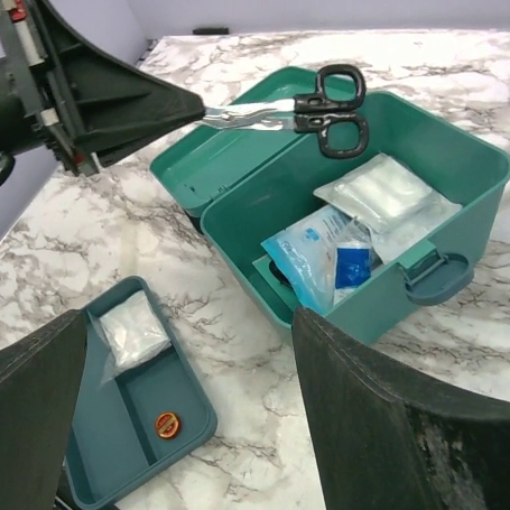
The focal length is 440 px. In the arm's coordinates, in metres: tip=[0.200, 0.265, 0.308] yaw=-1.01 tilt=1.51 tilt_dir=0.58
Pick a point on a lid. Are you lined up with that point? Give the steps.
Lid: pixel (139, 422)
Where the gripper would land, going straight down: (323, 475)
Offset right in the picture ≈ -0.177 m
Offset up in the picture ≈ 0.064 m
Picture right, in the arm's axes = (cos(yaw), sin(yaw)) = (cos(-1.01), sin(-1.01)) = (0.532, -0.847)
Picture up, in the arm's axes = (-sin(yaw), cos(yaw)) = (0.847, 0.532)
Move = offset right · picture right + offset up · picture up = -0.177 · (0.532, -0.847) + 0.064 · (0.847, 0.532) = (-0.040, 0.184) m
Target = tip + move = (0.200, 0.265) + (-0.040, 0.184) = (0.160, 0.449) m
Length of the move = √((-0.040)² + 0.184²) = 0.188 m
Lined up (within 0.02 m)? 0.188 ≥ 0.02, so no
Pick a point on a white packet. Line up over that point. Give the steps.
White packet: pixel (133, 332)
Where the gripper would land, going straight down: (323, 475)
Offset right in the picture ≈ -0.186 m
Offset up in the picture ≈ 0.163 m
Picture right, in the arm's axes = (cos(yaw), sin(yaw)) = (cos(-1.01), sin(-1.01)) = (0.532, -0.847)
Picture up, in the arm's axes = (-sin(yaw), cos(yaw)) = (0.847, 0.532)
Move = offset right · picture right + offset up · picture up = -0.186 · (0.532, -0.847) + 0.163 · (0.847, 0.532) = (0.039, 0.244) m
Target = tip + move = (0.200, 0.265) + (0.039, 0.244) = (0.239, 0.509) m
Length of the move = √(0.039² + 0.244²) = 0.247 m
Lined up before moving (within 0.02 m)? 0.247 ≥ 0.02, so no
